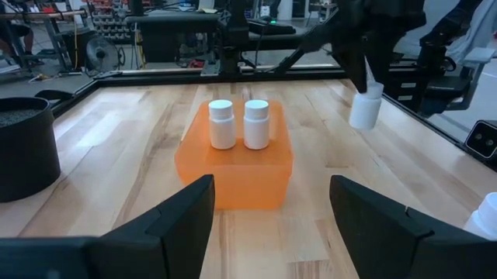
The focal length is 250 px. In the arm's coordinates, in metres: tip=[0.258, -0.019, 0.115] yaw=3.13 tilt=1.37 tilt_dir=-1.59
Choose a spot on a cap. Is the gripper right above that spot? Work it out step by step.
Cap: pixel (256, 105)
Going straight down, the gripper lands: below the image
Gap right in the image ≈ -0.002 m
Gap up in the image ≈ 0.265 m
Image right, in the arm's axes = (cos(yaw), sin(yaw)) = (cos(3.13), sin(3.13)) = (-1.000, 0.012)
Image up, in the arm's axes = (-sin(yaw), cos(yaw)) = (-0.012, -1.000)
Move = gap right × image right + gap up × image up = -0.002 × (-1.000, 0.012) + 0.265 × (-0.012, -1.000) = (-0.001, -0.265) m
Goal = tip + move = (0.258, -0.019) + (-0.001, -0.265) = (0.257, -0.284) m
Length of the move = √((-0.001)² + (-0.265)²) = 0.265 m
Lined up (within 0.02 m)? 0.265 ≥ 0.02, so no
